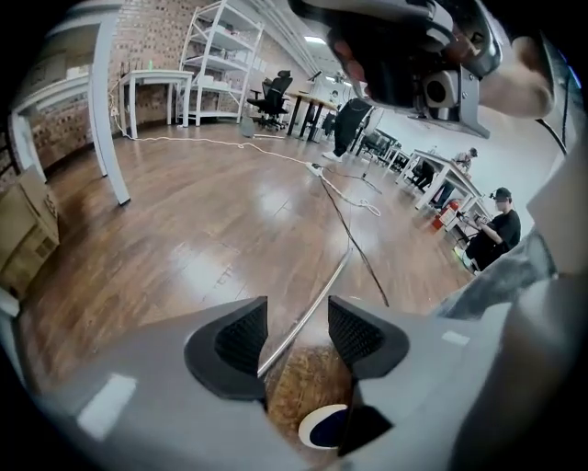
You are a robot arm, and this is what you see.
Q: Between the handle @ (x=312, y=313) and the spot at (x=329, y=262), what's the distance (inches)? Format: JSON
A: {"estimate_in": 8.1}
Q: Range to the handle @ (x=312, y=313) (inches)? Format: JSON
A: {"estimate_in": 14.6}
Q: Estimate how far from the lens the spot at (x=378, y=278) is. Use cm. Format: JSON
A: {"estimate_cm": 52.5}
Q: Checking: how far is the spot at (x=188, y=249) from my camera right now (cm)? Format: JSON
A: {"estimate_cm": 39.0}
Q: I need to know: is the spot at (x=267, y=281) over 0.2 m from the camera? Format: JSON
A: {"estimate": true}
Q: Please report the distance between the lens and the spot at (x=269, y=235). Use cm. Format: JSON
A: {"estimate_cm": 53.3}
